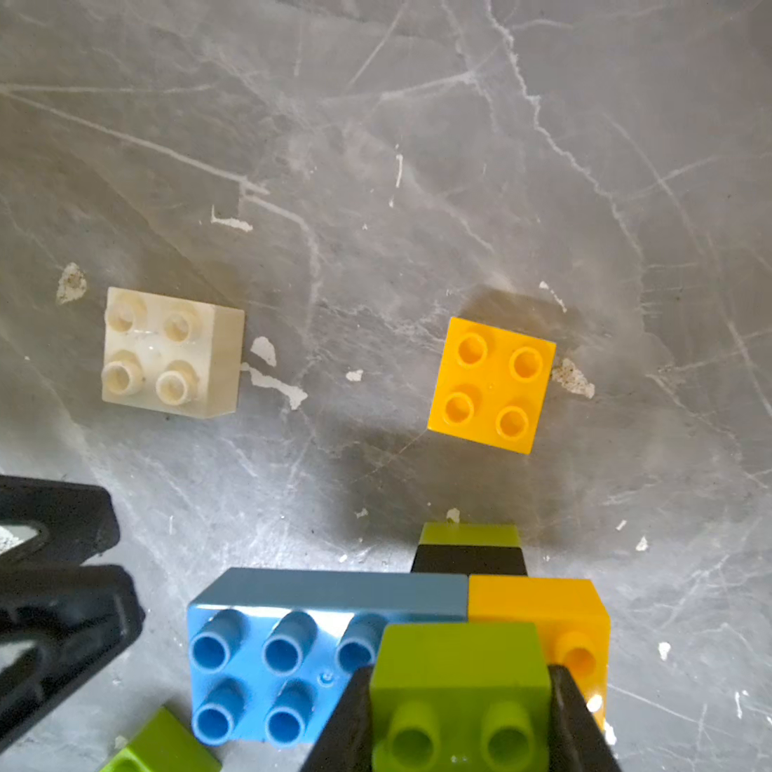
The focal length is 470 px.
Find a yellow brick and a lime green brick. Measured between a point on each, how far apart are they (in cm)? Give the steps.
Yellow brick: pixel (492, 387), depth ~ 13.6 cm
Lime green brick: pixel (461, 734), depth ~ 7.8 cm
Difference across the image ~ 5.8 cm
Depth difference = 13.6 - 7.8 = 5.8 cm
Total distance = sqrt(difference across the image**2 + depth difference**2) = sqrt(5.8**2 + 5.8**2) = 8.2 cm
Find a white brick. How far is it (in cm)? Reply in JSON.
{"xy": [173, 352], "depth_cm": 13.8}
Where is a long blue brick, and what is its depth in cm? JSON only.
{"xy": [275, 657], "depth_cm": 10.4}
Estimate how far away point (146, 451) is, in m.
0.16
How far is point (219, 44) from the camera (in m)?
0.14
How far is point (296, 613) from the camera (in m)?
0.11
